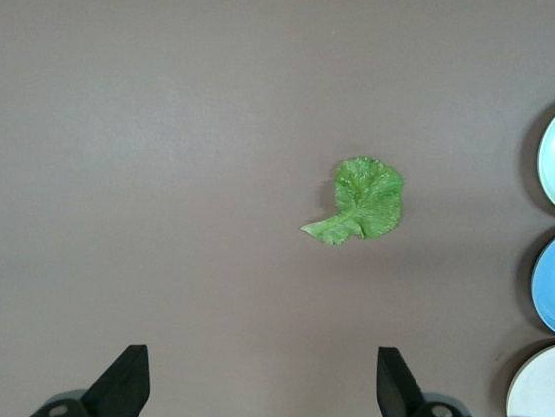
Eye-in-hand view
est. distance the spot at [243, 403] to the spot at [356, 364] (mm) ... 205
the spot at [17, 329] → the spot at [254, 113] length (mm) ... 534
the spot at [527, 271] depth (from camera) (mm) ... 615
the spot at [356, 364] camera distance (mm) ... 640
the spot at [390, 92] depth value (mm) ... 590
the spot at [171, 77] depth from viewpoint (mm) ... 595
